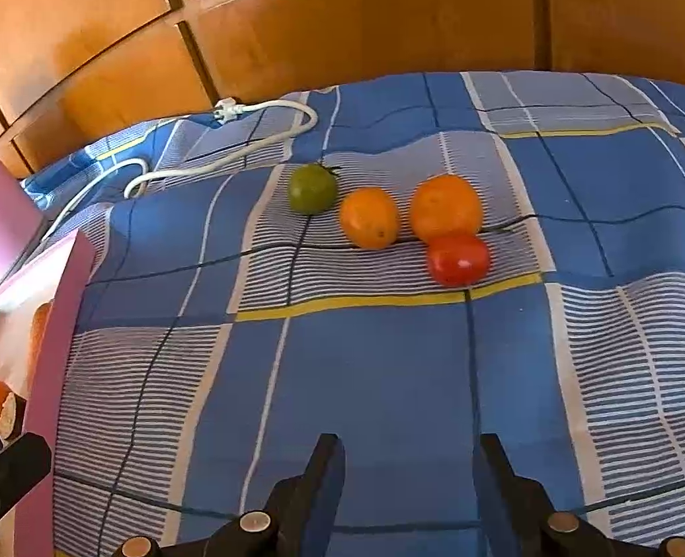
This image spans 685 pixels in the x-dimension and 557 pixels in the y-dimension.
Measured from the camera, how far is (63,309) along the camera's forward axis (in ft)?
0.847

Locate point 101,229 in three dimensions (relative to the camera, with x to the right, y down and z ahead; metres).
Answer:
(-0.232, -0.054, 0.341)

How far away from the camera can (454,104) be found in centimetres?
32.4

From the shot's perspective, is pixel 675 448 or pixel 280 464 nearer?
pixel 675 448

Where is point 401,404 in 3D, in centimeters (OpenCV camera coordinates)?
(2.3, 5.1, 15.8)

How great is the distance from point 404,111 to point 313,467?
0.307 metres

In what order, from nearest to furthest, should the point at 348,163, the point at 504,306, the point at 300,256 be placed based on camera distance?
the point at 504,306 → the point at 300,256 → the point at 348,163

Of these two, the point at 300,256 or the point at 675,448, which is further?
the point at 300,256

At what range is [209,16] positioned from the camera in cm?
38.1

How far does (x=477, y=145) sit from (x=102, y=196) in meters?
0.377

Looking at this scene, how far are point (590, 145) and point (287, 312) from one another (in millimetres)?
241

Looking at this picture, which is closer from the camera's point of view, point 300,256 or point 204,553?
point 204,553

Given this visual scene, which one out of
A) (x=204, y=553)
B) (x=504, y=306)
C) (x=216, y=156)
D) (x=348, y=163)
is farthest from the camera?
(x=216, y=156)

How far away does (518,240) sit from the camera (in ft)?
0.663

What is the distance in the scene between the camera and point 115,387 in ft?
0.695

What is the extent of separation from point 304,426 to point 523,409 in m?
0.090

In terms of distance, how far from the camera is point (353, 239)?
0.225 metres

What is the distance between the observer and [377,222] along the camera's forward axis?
0.706 feet

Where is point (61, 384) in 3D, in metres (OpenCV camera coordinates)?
(-0.197, 0.063, 0.225)

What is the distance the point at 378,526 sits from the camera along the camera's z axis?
12.3cm

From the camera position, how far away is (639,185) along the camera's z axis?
20.8 cm

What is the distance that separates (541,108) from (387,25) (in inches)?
7.61

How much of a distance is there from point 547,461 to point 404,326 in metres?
0.088
